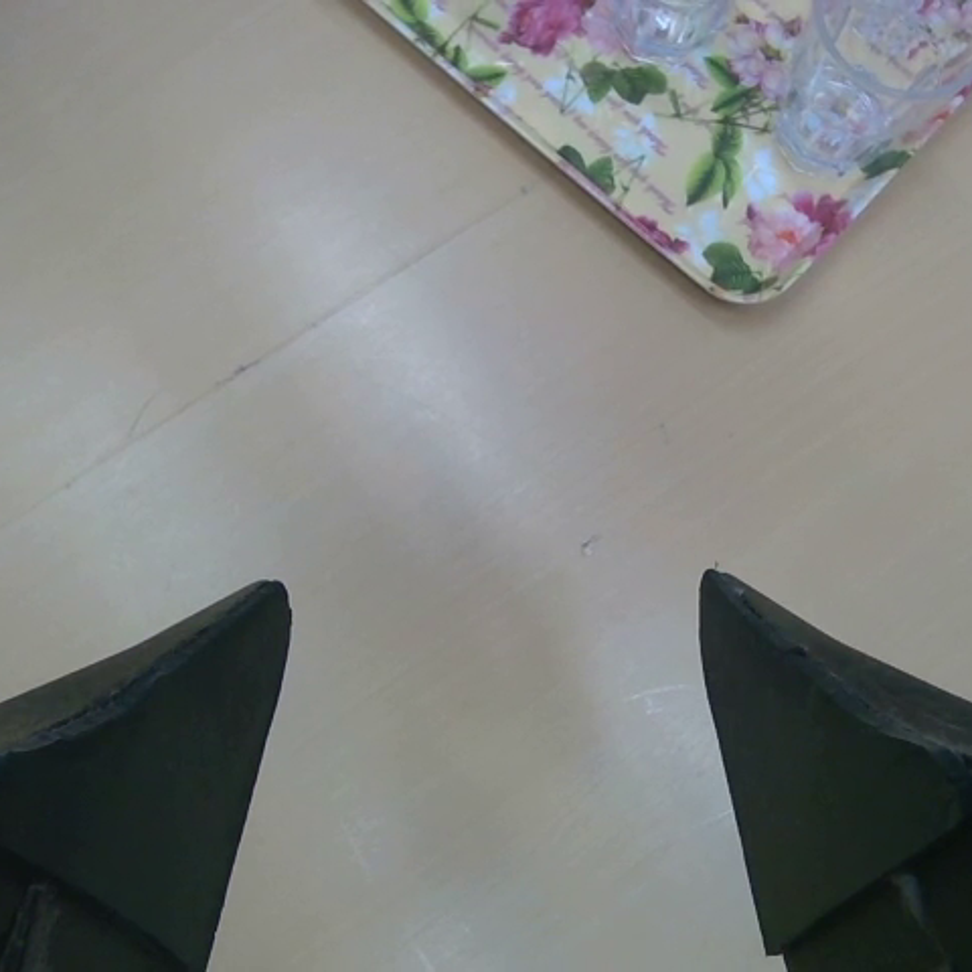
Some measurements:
> Does the gripper undershoot the small tumbler located at 877,65 with its fingertips when it advances 10 cm in its pointing direction? (Y/N)
Y
> quick one: does the small tumbler located at 877,65 move right or left to get to the floral tray located at 667,142?
Left
> Will the fingertips stop short of the floral tray located at 667,142 if the gripper is pushed forward 10 cm? (Y/N)
Y
